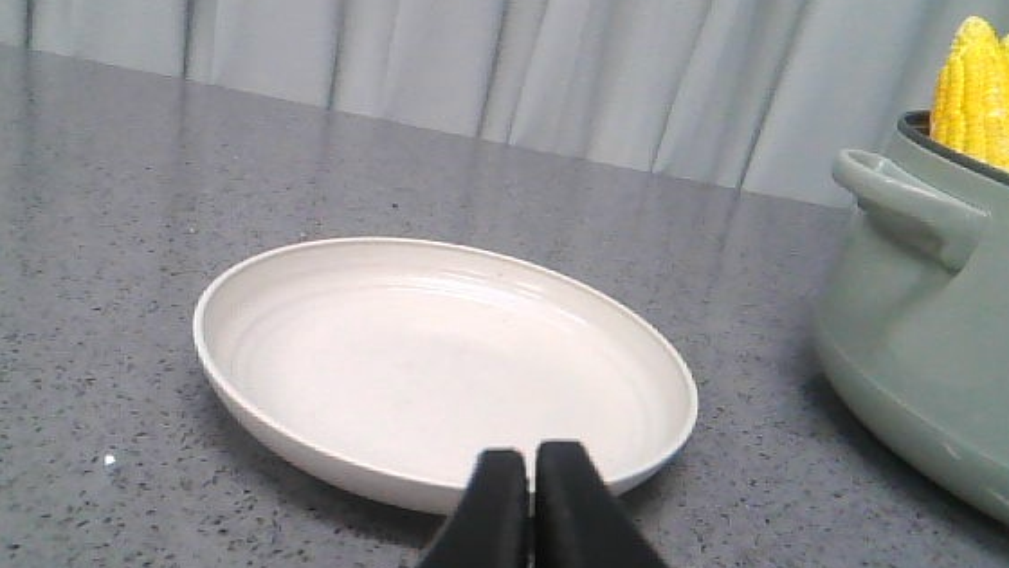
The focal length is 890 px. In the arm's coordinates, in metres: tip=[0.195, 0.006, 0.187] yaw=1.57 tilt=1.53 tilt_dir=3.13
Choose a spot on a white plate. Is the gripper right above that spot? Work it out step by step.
White plate: at (440, 357)
Where the gripper would land: below the picture
Gap right in the picture ≈ -0.007 m
Gap up in the picture ≈ 0.235 m
Picture right, in the arm's axes = (cos(yaw), sin(yaw)) = (cos(1.57), sin(1.57)) = (0.001, 1.000)
Picture up, in the arm's axes = (-sin(yaw), cos(yaw)) = (-1.000, 0.001)
Move = gap right × picture right + gap up × picture up = -0.007 × (0.001, 1.000) + 0.235 × (-1.000, 0.001) = (-0.235, -0.007) m
Goal = tip + move = (0.195, 0.006) + (-0.235, -0.007) = (-0.040, -0.001) m
Distance to move = √((-0.235)² + (-0.007)²) = 0.235 m
Lined up (within 0.02 m)? 0.235 ≥ 0.02, so no
